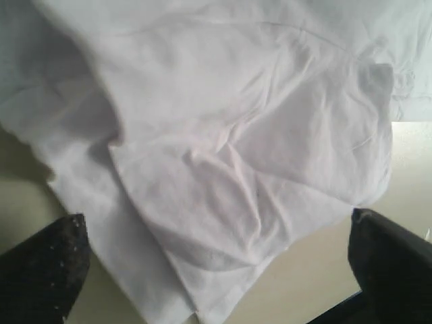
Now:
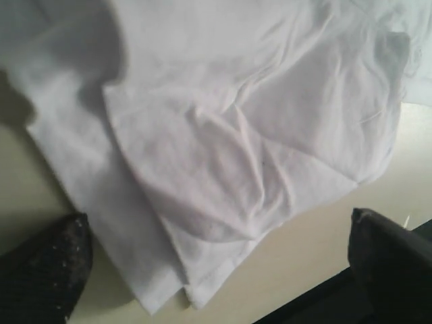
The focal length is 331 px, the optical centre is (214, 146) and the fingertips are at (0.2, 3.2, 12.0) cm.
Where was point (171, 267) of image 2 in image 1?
[179, 296]
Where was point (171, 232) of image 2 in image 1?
[175, 264]
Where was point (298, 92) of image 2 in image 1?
[287, 127]
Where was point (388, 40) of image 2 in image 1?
[371, 72]
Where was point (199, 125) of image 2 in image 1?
[195, 165]
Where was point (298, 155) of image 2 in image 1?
[290, 185]
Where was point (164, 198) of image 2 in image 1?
[167, 234]
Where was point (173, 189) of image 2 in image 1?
[175, 225]
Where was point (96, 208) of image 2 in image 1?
[109, 247]
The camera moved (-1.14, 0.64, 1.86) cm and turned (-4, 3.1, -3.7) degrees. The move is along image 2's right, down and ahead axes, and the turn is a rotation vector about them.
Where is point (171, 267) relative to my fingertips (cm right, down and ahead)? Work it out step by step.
Same point in image 1: (179, 296)
Lens distortion: small
Without the rotation = (179, 296) rotated by (4, -3.1, 3.7) degrees = (153, 267)
Parallax in x = 153 − 171 = -18 px
Pixels from centre = 153 − 214 = -61 px
Depth = (focal length × move right − pixels from centre × move ahead) / parallax = (331 × (-1.14) − (-61) × 1.86) / (-18) = (-377.34 − (-113.46)) / (-18) = -263.88 / (-18) = 14.7 cm
Right of the camera = (x − centre x) × depth / focal length = (171 − 214) × 14.7 / 331 = -1.9 cm
Down from the camera = (y − centre y) × depth / focal length = (267 − 146) × 14.7 / 331 = 5.4 cm
From the fingertips = (right, down, depth) − fingertips = (-1.9, 5.4, 14.7) − (0.2, 3.2, 12.0) = (-2.1, 2.2, 2.7) cm
Between the fingers? no
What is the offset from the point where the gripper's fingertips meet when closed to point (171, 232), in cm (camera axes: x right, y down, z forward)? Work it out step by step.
Same point in image 1: (175, 264)
Lens distortion: small
Without the rotation = (175, 264) rotated by (4, -3.1, 3.7) degrees = (151, 236)
Parallax in x = 151 − 171 = -20 px
Pixels from centre = 151 − 214 = -63 px
Depth = (focal length × move right − pixels from centre × move ahead) / parallax = (331 × (-1.14) − (-63) × 1.86) / (-20) = (-377.34 − (-117.18)) / (-20) = -260.16 / (-20) = 13.0 cm
Right of the camera = (x − centre x) × depth / focal length = (171 − 214) × 13.0 / 331 = -1.7 cm
Down from the camera = (y − centre y) × depth / focal length = (232 − 146) × 13.0 / 331 = 3.4 cm
From the fingertips = (right, down, depth) − fingertips = (-1.7, 3.4, 13.0) − (0.2, 3.2, 12.0) = (-1.9, 0.2, 1.0) cm
Between the fingers? maybe
